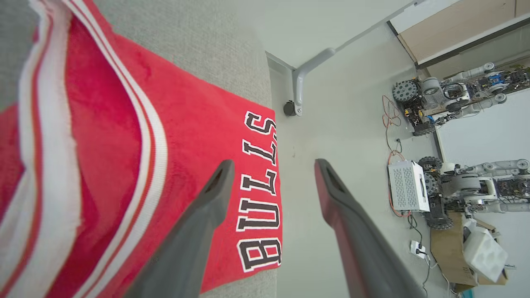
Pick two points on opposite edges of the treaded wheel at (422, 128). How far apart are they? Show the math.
Physical size ~ 22.2 cm
Opposite edges: (414, 130), (434, 127)
Apparent size = sqrt((434 - 414)**2 + (130 - 127)**2) = 20 px
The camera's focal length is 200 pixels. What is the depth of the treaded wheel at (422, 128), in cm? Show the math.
Distance = focal length * physical size / apparent size = 200 * 22.2 / 20 = 222.0 cm
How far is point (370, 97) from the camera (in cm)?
163.2
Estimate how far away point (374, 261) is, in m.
0.059
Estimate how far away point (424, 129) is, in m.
2.227
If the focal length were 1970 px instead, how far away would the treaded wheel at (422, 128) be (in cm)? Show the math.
Distance = focal length * physical size / apparent size = 1970 * 22.2 / 20 = 2186.7 cm
